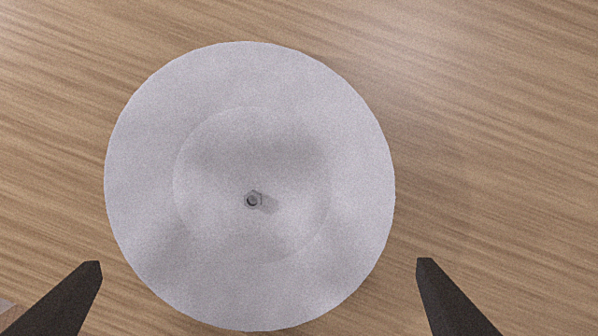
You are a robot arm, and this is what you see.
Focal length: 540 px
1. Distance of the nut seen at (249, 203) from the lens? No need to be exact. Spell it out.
Forty-one centimetres
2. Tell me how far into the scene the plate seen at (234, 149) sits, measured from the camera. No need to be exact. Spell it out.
Forty-one centimetres
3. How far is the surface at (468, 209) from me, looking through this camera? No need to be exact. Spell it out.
Forty centimetres
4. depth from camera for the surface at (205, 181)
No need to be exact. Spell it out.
Forty-two centimetres
